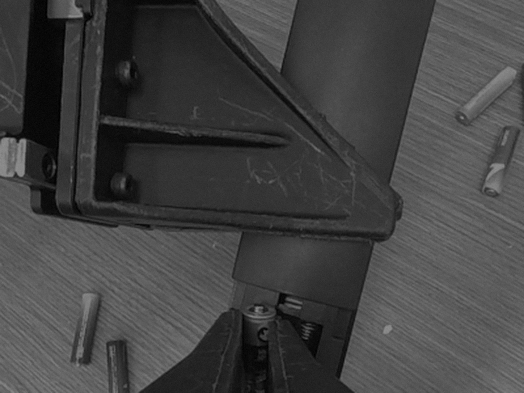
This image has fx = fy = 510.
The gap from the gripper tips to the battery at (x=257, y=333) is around 1.1 cm.
